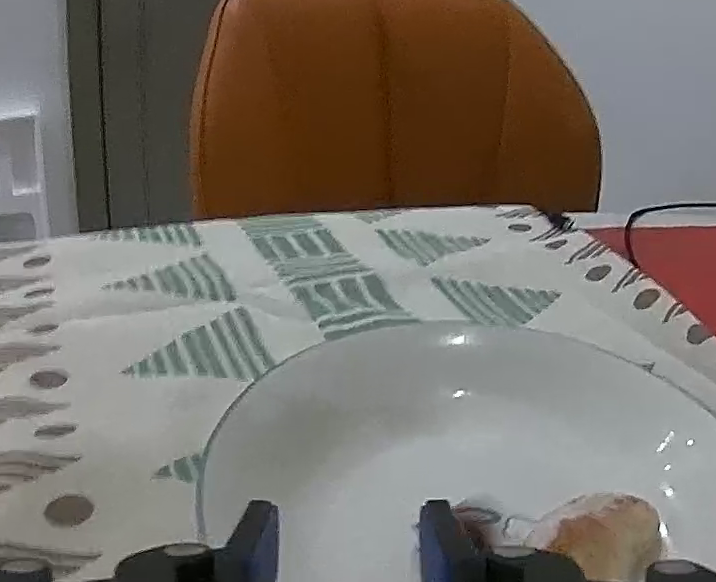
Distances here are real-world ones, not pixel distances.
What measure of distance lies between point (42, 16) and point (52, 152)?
0.31 metres

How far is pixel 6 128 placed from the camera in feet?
4.88

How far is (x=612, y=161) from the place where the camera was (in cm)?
126.6

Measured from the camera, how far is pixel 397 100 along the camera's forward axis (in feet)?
2.65

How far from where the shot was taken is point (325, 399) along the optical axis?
0.959 feet

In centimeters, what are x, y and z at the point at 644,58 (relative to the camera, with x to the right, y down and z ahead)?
(47.7, -39.4, 114.0)

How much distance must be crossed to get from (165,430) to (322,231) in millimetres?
237

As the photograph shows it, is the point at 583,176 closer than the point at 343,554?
No

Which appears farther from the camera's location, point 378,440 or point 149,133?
point 149,133

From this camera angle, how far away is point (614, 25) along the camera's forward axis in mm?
1200

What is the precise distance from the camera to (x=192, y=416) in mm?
314

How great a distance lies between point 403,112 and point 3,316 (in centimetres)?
54.3

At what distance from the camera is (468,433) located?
30.6 cm

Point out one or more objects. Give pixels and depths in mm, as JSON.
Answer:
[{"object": "orange chair", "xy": [390, 105], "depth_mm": 809}, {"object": "white plate", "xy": [702, 422], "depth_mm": 280}, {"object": "peeled pink citrus segment", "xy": [605, 525], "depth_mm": 243}]

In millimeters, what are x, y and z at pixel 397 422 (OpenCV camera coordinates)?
(16, 54, 302)

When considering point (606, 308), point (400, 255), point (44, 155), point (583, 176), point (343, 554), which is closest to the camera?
point (343, 554)

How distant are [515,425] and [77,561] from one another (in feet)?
0.61

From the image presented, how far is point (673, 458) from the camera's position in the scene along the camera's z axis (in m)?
0.28
